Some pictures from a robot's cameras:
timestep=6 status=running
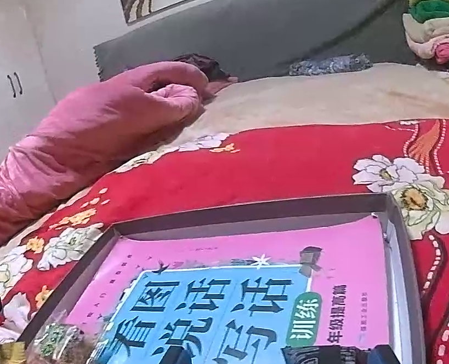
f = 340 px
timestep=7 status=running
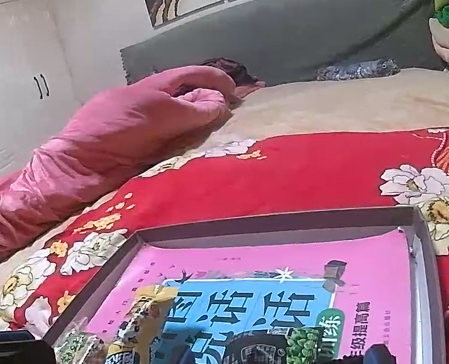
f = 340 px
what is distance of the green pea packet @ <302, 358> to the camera 16.1 cm
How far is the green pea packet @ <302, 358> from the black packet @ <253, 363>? 2.8 cm
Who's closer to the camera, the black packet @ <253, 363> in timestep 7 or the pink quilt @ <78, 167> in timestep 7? the black packet
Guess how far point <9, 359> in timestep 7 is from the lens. 12.0 cm
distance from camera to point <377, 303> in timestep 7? 20.0 cm
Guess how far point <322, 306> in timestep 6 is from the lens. 20.8 cm
